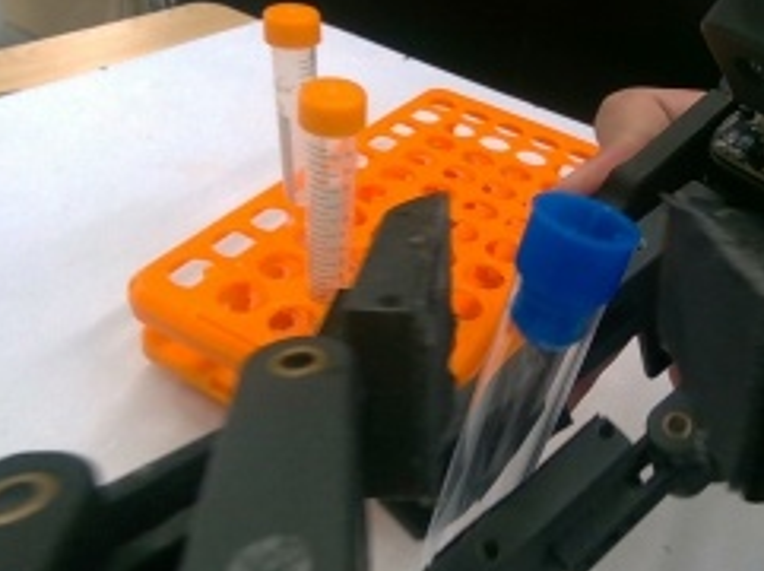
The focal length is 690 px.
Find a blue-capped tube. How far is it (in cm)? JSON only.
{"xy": [578, 242], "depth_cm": 9.3}
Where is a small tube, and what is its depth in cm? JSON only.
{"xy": [290, 17], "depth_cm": 25.6}
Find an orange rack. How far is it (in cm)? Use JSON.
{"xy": [220, 299], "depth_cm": 24.8}
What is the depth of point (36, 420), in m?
0.25
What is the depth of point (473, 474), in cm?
11.0
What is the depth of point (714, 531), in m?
0.26
